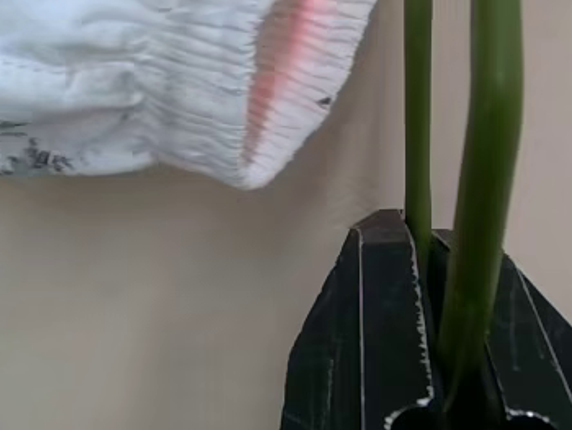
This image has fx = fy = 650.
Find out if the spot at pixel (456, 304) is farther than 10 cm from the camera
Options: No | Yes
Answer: No
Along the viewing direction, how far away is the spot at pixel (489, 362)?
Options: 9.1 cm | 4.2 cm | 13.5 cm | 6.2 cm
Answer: 6.2 cm
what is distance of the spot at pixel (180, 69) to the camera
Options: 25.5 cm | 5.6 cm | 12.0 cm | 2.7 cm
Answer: 12.0 cm
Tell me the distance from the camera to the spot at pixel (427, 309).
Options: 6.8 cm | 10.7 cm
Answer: 6.8 cm
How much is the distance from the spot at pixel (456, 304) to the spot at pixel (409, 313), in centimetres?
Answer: 0.6 cm
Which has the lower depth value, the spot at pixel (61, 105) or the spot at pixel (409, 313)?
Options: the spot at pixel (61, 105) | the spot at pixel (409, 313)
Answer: the spot at pixel (409, 313)
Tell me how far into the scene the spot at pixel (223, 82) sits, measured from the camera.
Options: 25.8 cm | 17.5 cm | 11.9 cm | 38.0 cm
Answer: 11.9 cm
